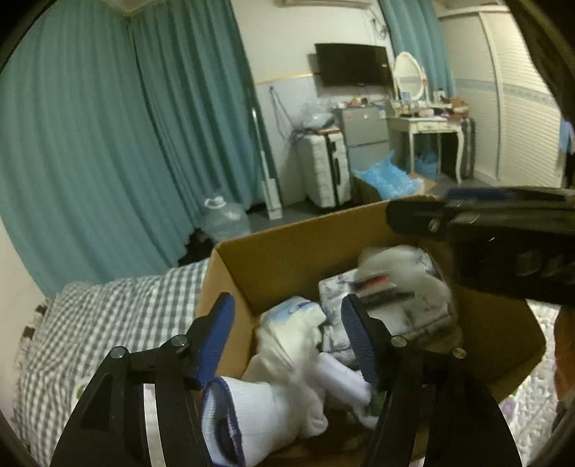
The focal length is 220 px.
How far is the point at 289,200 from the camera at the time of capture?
206.9 cm

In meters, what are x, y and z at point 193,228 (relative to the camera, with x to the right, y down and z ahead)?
(-0.859, -0.118, 1.959)

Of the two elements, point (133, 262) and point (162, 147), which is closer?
point (133, 262)

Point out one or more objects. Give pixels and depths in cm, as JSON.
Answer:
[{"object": "cardboard box", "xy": [288, 258], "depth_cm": 21.6}]

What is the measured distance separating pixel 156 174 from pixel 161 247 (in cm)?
58.7

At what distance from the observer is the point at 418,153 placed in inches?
70.35

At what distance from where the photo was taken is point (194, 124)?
5.279 ft

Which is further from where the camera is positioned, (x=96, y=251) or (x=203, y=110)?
(x=203, y=110)

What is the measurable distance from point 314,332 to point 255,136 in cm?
188.7

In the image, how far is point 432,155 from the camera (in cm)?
171.0

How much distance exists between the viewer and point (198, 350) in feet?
0.23

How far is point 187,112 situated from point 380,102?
5.686 ft

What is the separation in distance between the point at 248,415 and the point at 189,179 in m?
2.03

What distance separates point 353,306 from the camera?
3.86 inches

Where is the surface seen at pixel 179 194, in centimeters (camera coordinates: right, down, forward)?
(-94.9, -42.0, 180.7)

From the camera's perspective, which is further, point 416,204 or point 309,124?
point 309,124

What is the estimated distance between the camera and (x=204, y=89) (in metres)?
1.46

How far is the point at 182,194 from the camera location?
1.82 m
